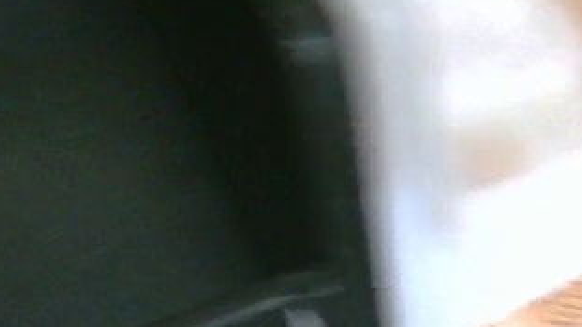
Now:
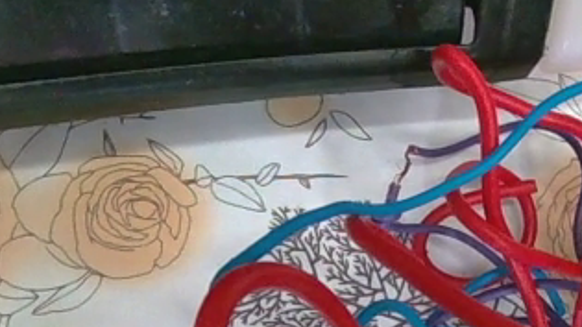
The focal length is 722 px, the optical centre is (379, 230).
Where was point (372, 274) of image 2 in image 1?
out of view
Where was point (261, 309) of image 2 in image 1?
out of view
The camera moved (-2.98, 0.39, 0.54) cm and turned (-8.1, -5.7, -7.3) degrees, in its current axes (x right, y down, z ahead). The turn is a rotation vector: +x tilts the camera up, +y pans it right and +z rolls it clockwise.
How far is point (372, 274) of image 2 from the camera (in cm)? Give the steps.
In image 1: out of view, so can't triangulate
Depth by eye ≈ 15.1 cm
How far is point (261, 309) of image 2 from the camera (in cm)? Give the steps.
In image 1: out of view, so can't triangulate
Depth by eye ≈ 14.6 cm
